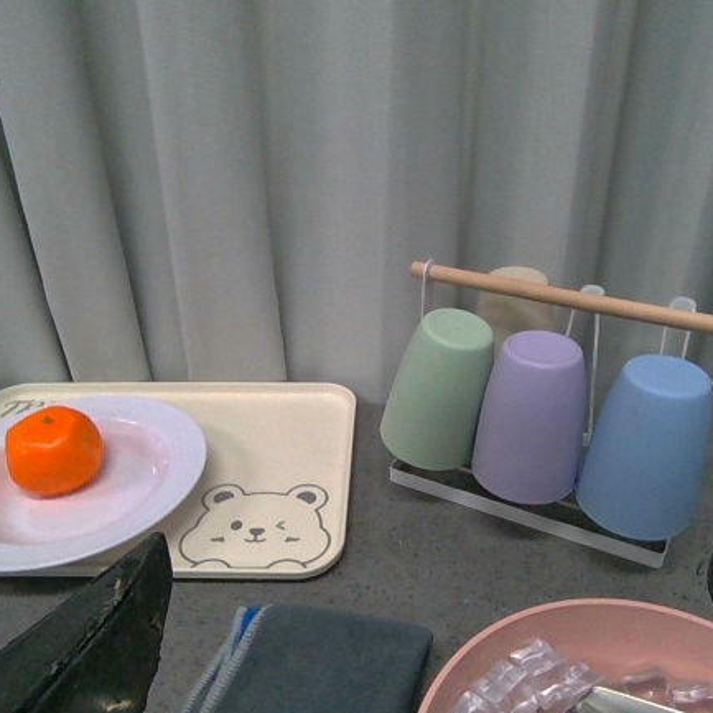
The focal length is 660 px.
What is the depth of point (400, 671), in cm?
38.4
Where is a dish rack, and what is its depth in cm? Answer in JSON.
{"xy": [560, 519], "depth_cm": 50.8}
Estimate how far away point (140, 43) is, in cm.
53.0
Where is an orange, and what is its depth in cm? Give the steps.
Location: (55, 448)
Edge pixels: (34, 412), (73, 491)
Apparent size = sqrt((73 - 34)**2 + (491 - 412)**2) = 88 px
Physical size ~ 7.4 cm
Depth = focal length * physical size / apparent size = 660 * 7.4 / 88 = 55.5 cm
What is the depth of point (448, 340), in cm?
45.6
